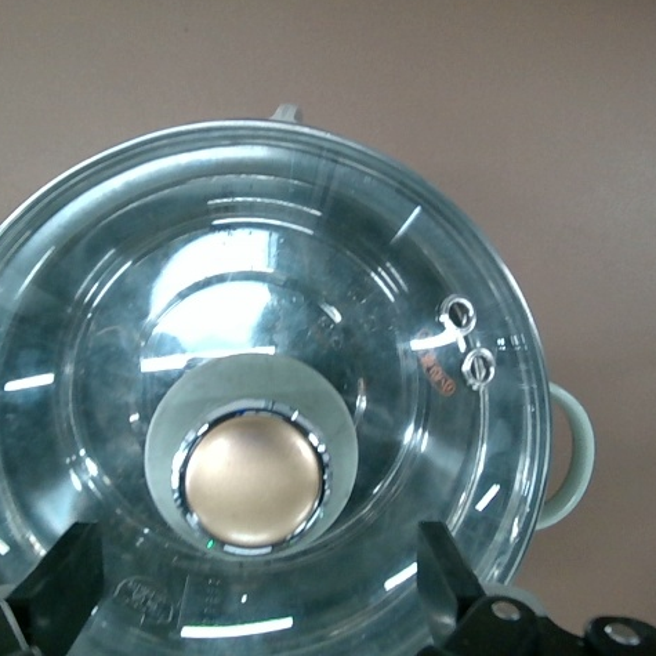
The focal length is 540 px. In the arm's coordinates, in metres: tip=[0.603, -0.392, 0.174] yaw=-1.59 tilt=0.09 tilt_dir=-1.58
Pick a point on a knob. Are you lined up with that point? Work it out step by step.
Knob: at (253, 481)
Where the gripper would land: (260, 532)
Gap right in the picture ≈ -0.001 m
Gap up in the picture ≈ 0.022 m
Picture right, in the arm's axes = (cos(yaw), sin(yaw)) = (cos(-1.59), sin(-1.59)) = (-0.019, -1.000)
Picture up, in the arm's axes = (-sin(yaw), cos(yaw)) = (1.000, -0.019)
Move = gap right * picture right + gap up * picture up = -0.001 * (-0.019, -1.000) + 0.022 * (1.000, -0.019) = (0.022, 0.001) m
Goal = tip + move = (0.603, -0.392) + (0.022, 0.001) = (0.625, -0.391) m
Distance to move = sqrt(0.022^2 + 0.001^2) = 0.022 m
Lined up (within 0.02 m)? 0.022 >= 0.02, so no
